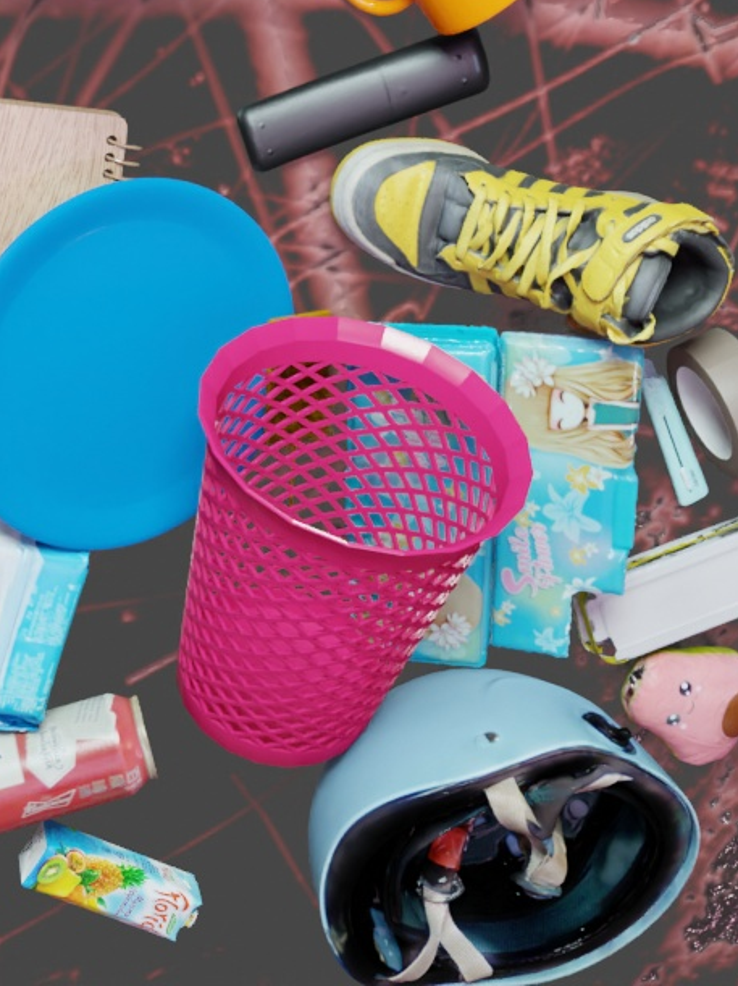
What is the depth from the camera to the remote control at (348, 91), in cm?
85.9
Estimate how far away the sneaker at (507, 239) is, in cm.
86.5
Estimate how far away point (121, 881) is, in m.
0.991
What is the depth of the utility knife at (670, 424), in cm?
99.8
